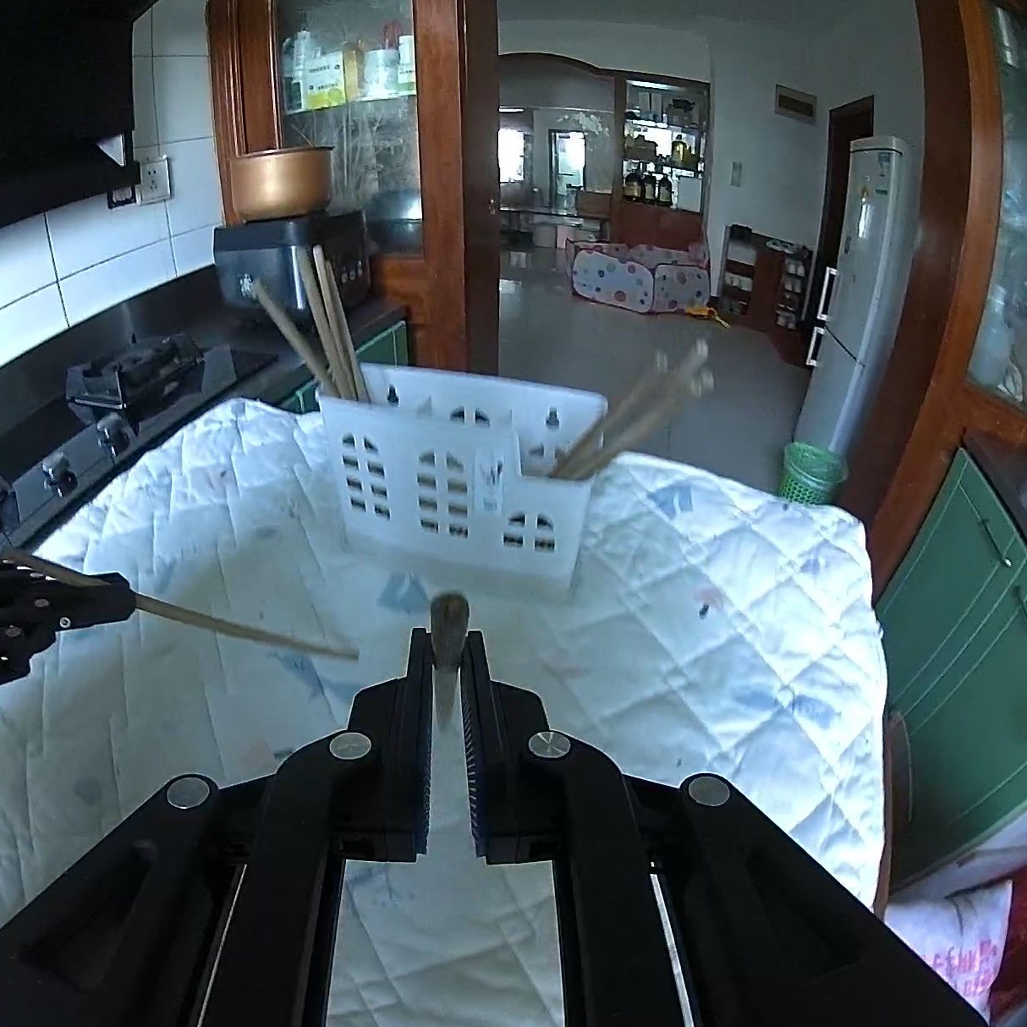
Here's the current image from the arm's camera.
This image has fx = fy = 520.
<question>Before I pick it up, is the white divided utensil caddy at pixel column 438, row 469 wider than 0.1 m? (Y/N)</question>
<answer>Y.</answer>
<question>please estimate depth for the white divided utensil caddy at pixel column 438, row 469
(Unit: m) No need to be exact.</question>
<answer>Looks like 0.34 m.</answer>
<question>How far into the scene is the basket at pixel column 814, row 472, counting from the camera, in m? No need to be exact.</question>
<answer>Maybe 1.50 m.</answer>
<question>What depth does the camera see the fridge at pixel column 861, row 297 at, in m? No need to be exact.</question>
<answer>Its depth is about 1.27 m.</answer>
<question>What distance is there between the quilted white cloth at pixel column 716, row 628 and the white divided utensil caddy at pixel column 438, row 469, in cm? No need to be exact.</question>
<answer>It's about 24 cm.</answer>
